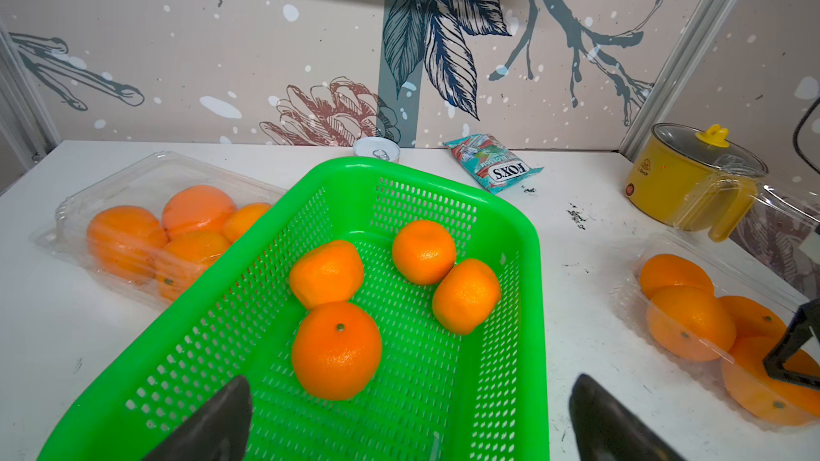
Would a right-to-left scan of this photo reach the orange near (338, 339) before the lid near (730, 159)?
[A] no
[B] yes
A
Would a block dropped immediately to the image-left of the orange near (338, 339) crowd the space between the orange near (338, 339) and the lid?
[A] yes
[B] no
B
In a depth image where larger numbers mean farther from the camera, which would have the larger value, the orange near (338, 339) or the lid?
[A] the lid
[B] the orange
A
